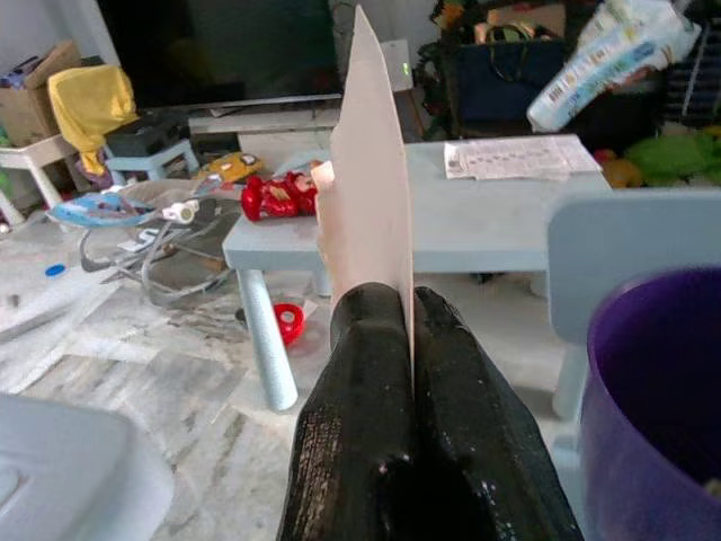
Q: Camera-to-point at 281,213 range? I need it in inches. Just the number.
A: 34.5
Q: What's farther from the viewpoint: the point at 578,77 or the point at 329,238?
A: point at 578,77
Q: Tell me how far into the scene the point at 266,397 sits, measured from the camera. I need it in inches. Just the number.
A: 41.8
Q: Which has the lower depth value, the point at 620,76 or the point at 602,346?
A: point at 602,346
